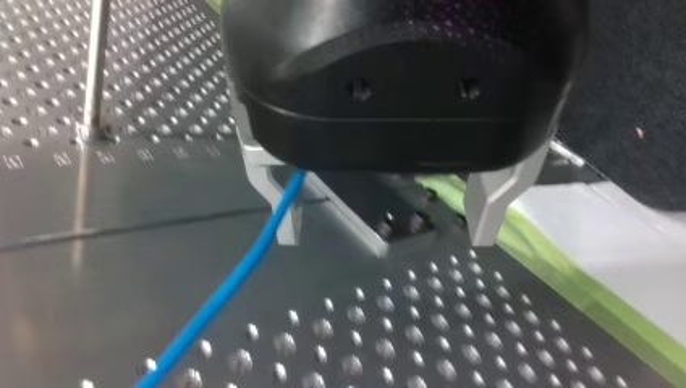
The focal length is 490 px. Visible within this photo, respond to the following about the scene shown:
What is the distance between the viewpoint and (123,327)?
174mm

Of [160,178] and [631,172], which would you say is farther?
[631,172]

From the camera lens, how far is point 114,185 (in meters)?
0.234

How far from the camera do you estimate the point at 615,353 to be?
0.885 ft

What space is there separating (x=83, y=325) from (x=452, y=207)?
242 mm

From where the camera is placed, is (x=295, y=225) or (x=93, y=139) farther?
(x=93, y=139)

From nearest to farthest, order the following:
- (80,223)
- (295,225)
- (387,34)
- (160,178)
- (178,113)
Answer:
(387,34), (295,225), (80,223), (160,178), (178,113)

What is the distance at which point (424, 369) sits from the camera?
0.209 meters

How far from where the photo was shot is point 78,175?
231 mm

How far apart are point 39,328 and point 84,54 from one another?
9.26 inches

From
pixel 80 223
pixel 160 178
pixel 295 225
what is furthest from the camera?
pixel 160 178

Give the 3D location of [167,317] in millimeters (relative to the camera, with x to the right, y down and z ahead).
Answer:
(-67, 40, 184)

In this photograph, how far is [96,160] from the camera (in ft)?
0.803

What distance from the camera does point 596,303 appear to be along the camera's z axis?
306mm

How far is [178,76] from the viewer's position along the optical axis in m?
0.356

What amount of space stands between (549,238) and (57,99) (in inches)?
12.92

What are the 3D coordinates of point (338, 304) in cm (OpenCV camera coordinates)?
(-0.4, 4.3, 22.3)

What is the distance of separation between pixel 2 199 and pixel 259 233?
0.353ft

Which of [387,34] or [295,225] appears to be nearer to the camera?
[387,34]

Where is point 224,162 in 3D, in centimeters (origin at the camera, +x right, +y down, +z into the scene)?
(-7.2, -2.7, 28.5)

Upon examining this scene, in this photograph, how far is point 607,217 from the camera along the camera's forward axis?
44.6 centimetres

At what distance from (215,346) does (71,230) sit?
8.0cm

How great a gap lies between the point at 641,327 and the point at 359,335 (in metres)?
0.198
